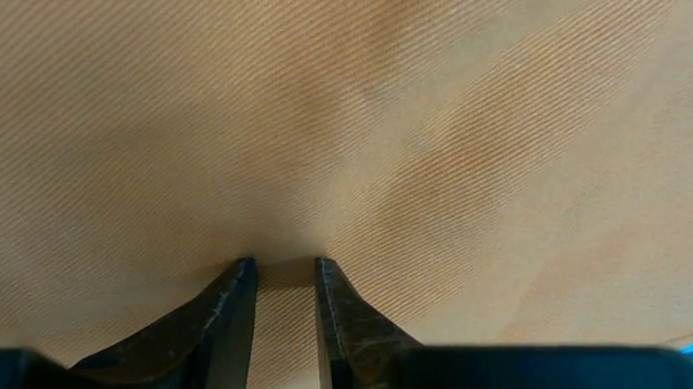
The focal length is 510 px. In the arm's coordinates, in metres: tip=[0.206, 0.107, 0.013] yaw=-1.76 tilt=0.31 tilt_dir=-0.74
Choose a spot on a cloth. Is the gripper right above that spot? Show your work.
Cloth: at (457, 98)
Where the gripper would land: (282, 270)
Offset right in the image ~ 0.044 m
Offset up in the image ~ 0.051 m
Image right, in the arm's axes = (cos(yaw), sin(yaw)) = (cos(-1.76), sin(-1.76)) = (-0.188, -0.982)
Image up, in the arm's axes = (-sin(yaw), cos(yaw)) = (0.982, -0.188)
Move = offset right * image right + offset up * image up = 0.044 * (-0.188, -0.982) + 0.051 * (0.982, -0.188) = (0.042, -0.053) m
Goal = tip + move = (0.206, 0.107) + (0.042, -0.053) = (0.248, 0.054) m
Length of the move = sqrt(0.042**2 + (-0.053)**2) = 0.068 m
Lined up (within 0.02 m)? 0.068 >= 0.02, so no
